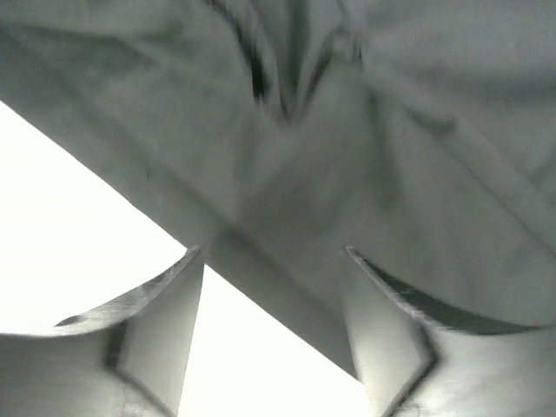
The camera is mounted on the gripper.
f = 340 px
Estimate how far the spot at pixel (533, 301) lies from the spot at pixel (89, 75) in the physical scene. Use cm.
25.8 centimetres

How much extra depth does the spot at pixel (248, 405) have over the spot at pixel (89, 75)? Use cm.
3.3 centimetres

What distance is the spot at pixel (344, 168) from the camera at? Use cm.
16.9 centimetres

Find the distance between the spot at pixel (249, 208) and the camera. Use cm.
17.2 centimetres

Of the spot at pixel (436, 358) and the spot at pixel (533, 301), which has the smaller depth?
The spot at pixel (436, 358)

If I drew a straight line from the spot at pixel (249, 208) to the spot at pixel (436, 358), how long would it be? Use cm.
12.2 centimetres

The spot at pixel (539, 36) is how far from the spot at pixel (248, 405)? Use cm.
24.2 centimetres

